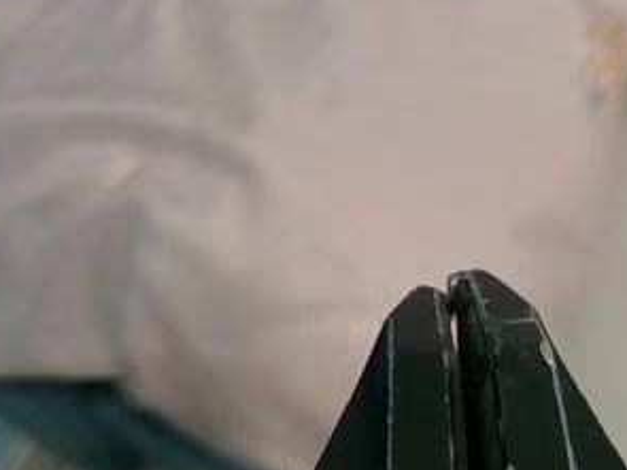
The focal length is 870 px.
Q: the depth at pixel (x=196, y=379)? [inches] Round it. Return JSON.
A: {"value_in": 15}
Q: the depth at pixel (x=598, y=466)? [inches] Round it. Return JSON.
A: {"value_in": 3}
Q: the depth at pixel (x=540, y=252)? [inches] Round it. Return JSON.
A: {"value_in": 14}
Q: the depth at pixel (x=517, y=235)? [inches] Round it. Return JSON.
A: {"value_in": 14}
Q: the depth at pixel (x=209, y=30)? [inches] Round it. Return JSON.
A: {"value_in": 16}
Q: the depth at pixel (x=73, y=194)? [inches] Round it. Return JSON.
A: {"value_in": 15}
